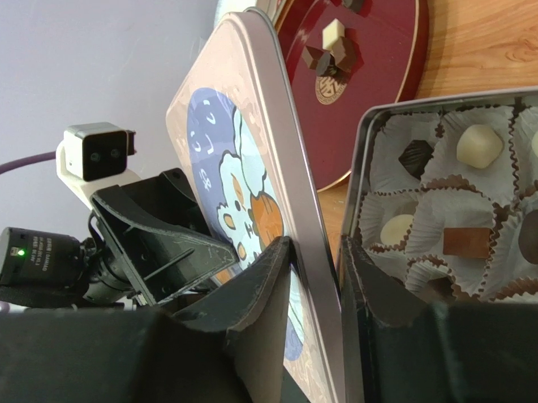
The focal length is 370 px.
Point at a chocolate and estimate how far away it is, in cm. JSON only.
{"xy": [479, 146], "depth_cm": 24.3}
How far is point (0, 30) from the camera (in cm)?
65.8
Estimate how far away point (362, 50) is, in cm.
41.3
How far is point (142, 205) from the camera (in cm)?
30.3
